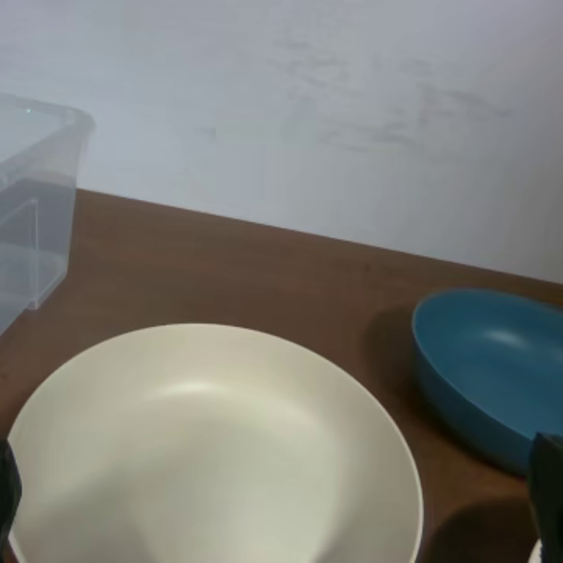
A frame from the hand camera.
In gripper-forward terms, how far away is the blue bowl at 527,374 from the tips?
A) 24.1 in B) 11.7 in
B
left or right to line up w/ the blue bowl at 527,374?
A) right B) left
A
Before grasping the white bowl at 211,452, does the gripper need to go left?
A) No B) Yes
B
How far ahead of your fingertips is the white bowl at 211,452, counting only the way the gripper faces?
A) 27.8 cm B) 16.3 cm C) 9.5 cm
B
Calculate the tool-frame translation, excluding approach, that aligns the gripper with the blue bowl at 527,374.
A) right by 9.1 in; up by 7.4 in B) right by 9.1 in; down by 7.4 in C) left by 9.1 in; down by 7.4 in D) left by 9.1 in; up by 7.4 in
B
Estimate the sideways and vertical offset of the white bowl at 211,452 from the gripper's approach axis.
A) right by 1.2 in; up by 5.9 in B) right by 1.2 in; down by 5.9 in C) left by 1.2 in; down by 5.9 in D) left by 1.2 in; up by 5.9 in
C
